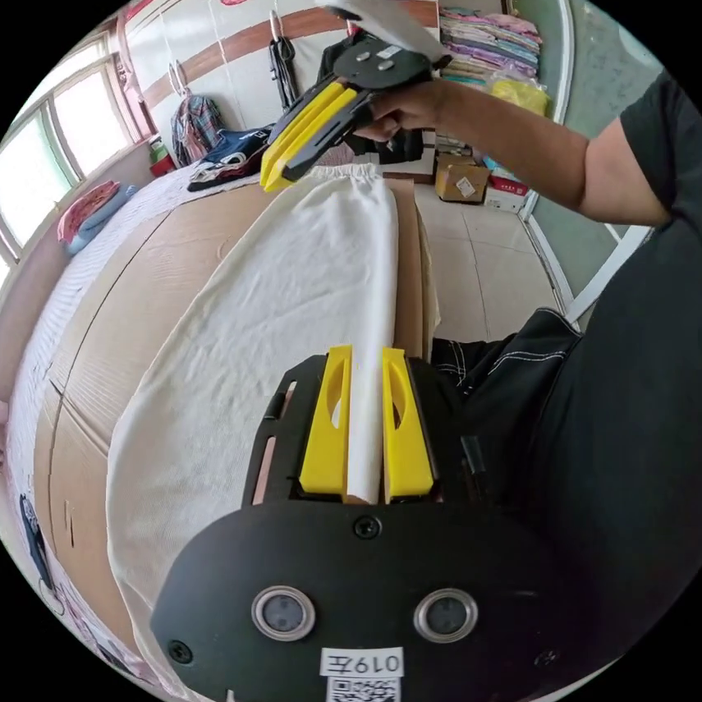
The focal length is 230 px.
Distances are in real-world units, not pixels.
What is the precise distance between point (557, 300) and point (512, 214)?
1.12 metres

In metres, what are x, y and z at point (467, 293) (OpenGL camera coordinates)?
(0.762, 0.375, -1.371)

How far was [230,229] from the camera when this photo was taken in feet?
1.73

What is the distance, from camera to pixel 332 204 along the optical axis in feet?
1.59

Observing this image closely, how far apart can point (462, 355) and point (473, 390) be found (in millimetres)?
74

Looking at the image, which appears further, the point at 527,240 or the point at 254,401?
the point at 527,240

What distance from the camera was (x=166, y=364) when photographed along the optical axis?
1.096 feet

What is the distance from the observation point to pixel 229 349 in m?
0.34

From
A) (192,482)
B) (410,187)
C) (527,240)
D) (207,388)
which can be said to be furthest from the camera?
(527,240)

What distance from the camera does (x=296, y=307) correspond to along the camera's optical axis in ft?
1.18

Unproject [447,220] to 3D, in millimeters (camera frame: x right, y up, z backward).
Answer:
(831, 1136, -1721)

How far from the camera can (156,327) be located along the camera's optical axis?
0.39 meters

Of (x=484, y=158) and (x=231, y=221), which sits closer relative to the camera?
(x=231, y=221)

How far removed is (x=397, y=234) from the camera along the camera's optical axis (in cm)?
42.4

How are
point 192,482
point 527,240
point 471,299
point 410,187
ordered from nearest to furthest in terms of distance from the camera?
point 192,482 → point 410,187 → point 471,299 → point 527,240

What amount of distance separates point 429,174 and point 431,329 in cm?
247.4

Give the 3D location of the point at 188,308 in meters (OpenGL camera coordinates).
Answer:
(-0.316, 0.081, -0.382)

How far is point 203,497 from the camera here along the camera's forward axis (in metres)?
0.24

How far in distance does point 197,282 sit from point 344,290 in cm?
34.6

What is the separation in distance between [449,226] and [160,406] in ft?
7.00

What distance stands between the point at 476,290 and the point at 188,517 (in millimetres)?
1689

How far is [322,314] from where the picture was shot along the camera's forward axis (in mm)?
350
